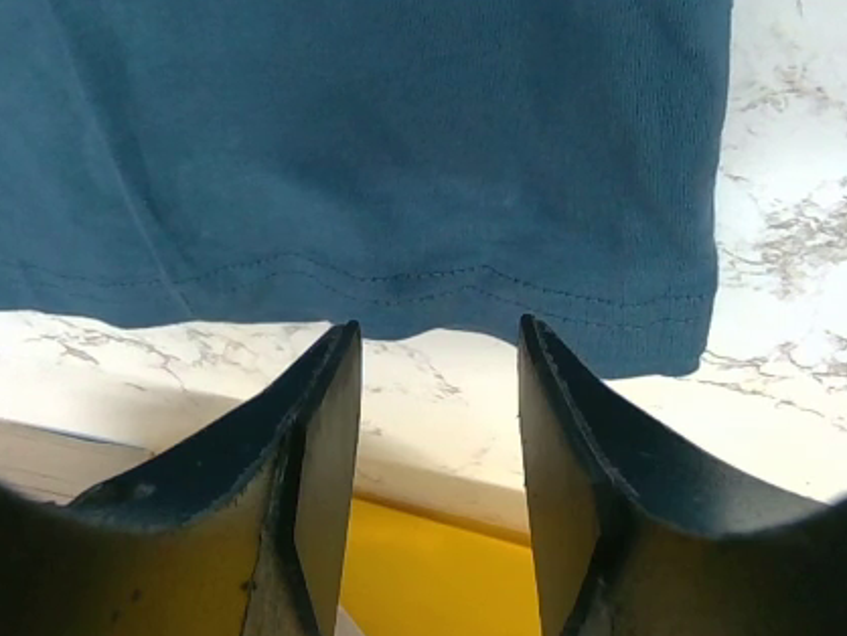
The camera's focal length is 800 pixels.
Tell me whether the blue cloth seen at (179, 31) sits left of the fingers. Yes
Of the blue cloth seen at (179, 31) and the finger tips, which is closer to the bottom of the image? The finger tips
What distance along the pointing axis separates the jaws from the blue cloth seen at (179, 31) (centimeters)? 5.4 centimeters
